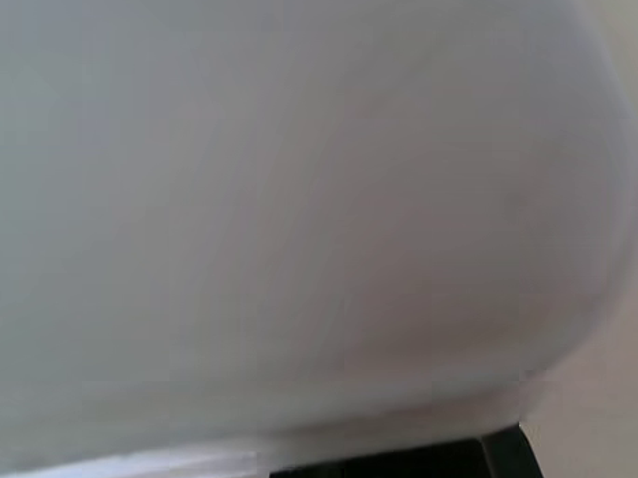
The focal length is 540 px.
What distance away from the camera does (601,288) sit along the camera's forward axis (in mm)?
133

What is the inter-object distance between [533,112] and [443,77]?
0.091ft

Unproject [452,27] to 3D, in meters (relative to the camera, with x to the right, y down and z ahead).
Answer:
(0.040, -0.062, 0.161)

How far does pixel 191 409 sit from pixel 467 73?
0.396 ft

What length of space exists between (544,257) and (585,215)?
0.016 m

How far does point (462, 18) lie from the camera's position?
16.2 cm

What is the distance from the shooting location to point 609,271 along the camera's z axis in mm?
135

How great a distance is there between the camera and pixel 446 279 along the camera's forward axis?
141 mm

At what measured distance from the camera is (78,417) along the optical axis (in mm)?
137

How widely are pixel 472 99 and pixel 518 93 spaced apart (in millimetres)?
13

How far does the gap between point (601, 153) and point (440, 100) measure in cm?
4.7

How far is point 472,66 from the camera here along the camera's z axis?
158 millimetres

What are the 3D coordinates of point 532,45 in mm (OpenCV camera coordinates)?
(62, -56, 158)

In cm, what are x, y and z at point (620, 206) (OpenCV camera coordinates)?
(8.0, -0.9, 14.0)

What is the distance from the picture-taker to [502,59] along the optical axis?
0.158 m

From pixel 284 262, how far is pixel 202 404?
0.138ft

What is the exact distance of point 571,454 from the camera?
126 mm

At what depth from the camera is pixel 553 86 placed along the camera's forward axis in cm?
15.4
